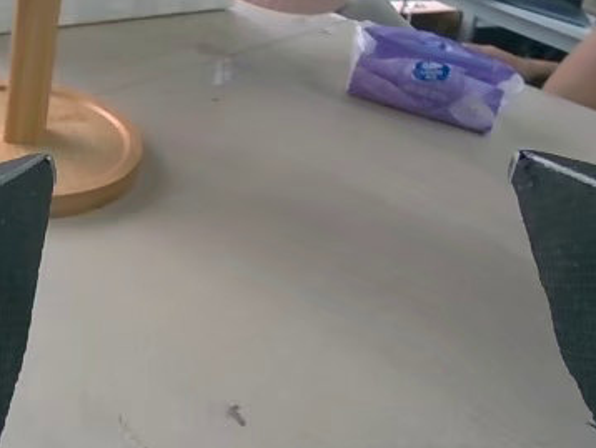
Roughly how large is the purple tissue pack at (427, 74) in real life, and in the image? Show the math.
True size: about 12.0 cm
Endpoints: (356, 54), (505, 97)
Apparent size = sqrt((505 - 356)^2 + (97 - 54)^2) = 155 px
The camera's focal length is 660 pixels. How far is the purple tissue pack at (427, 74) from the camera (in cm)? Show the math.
Distance from the camera = focal length * true size / apparent size = 660 * 12.0 / 155 = 51.1 cm
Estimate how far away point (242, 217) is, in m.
0.329
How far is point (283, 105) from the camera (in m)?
0.475
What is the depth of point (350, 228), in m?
0.339
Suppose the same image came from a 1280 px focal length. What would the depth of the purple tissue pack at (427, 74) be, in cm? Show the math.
Distance from the camera = focal length * true size / apparent size = 1280 * 12.0 / 155 = 99.1 cm
